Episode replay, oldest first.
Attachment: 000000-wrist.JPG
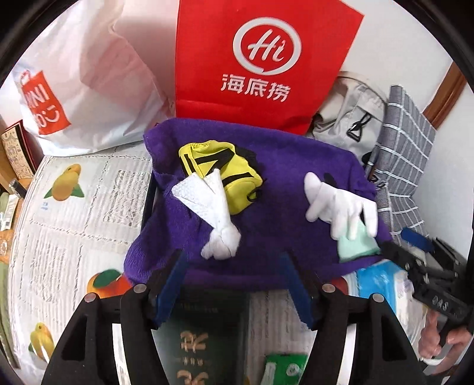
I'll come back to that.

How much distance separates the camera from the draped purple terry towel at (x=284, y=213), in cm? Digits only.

22.6

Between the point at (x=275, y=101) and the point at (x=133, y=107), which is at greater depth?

point at (x=275, y=101)

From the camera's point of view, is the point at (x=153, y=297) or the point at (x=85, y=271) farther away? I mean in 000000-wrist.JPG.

point at (x=85, y=271)

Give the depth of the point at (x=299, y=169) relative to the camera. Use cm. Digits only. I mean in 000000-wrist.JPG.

27.0

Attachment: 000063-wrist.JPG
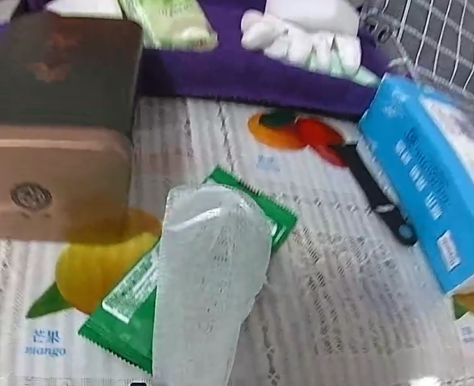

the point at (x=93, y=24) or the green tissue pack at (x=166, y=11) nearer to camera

point at (x=93, y=24)

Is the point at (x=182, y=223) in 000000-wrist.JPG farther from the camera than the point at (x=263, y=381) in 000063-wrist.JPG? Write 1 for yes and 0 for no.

1

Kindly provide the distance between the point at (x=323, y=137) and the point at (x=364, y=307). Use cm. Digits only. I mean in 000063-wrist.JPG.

14.0

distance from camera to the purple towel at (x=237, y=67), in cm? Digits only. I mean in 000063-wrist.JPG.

26.0

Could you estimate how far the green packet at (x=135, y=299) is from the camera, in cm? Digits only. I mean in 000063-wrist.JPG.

15.7

